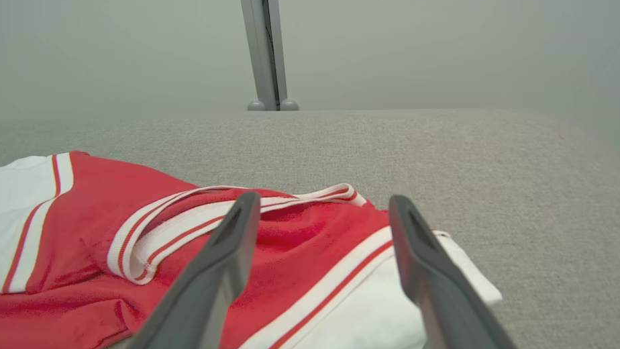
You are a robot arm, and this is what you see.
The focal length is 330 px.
Prompt: At what distance from the camera does the point at (452, 31) appear in inches? A rough figure will do.
Response: 23 inches

Prompt: How far does the camera sit from the point at (413, 172) in inches? A rough figure will do.
Response: 11 inches

Prompt: camera to the point at (175, 121) longer than camera to the point at (463, 219)? Answer yes or no.
Response: yes

Prompt: Guess how far the point at (340, 119) is from the lens. In inches, please. A rough figure will do.
Response: 15 inches

Prompt: Is it the point at (320, 109) or the point at (188, 342) that's closer to the camera?
Response: the point at (188, 342)

Prompt: What's the straight distance from the point at (320, 109) over to the point at (340, 119) in inches? A rough figure will do.
Response: 13 inches

Prompt: Work out how far the point at (175, 121) is from the point at (188, 342). In inches, please. A rough figure will do.
Response: 15 inches

